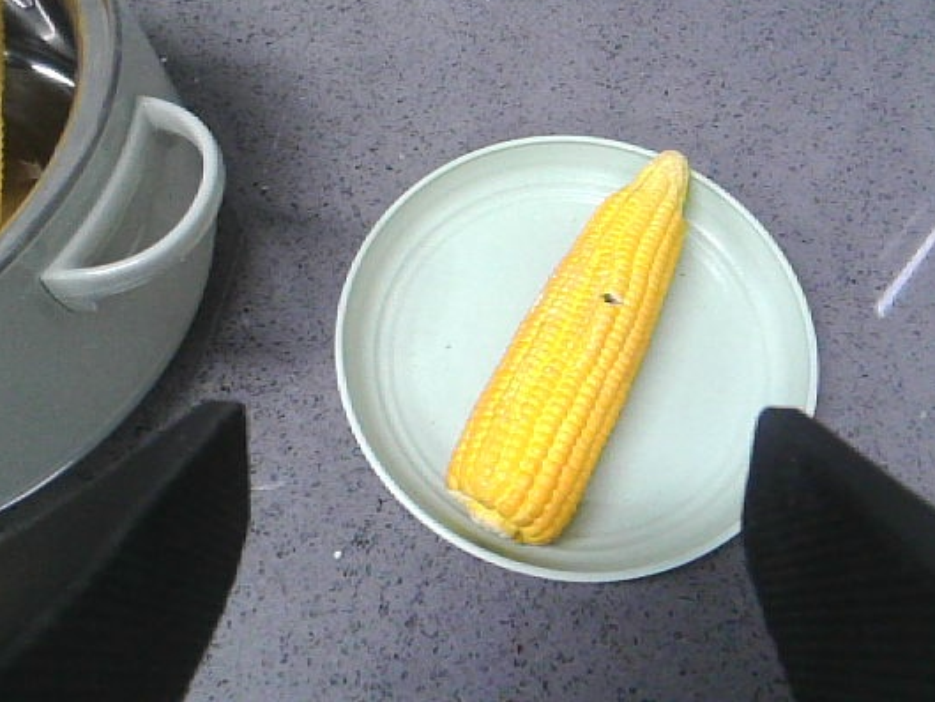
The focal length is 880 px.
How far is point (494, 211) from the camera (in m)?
0.403
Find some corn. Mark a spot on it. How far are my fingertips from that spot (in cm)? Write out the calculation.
Where the fingertips would meet: pixel (506, 469), depth: about 12.0 cm
Corn: pixel (547, 411), depth: about 31.6 cm
Ahead = object depth - fingertip depth = 31.6 - 12.0 = 19.6 cm
Right of the fingertips: about 1.5 cm
Down from the fingertips: about 2.8 cm
Distance = sqrt(ahead^2 + right^2 + down^2) = sqrt(19.6^2 + 1.5^2 + 2.8^2) = 19.9 cm
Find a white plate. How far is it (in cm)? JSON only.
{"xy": [453, 267], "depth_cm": 39.1}
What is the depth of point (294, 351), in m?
0.380
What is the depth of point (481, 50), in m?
0.472
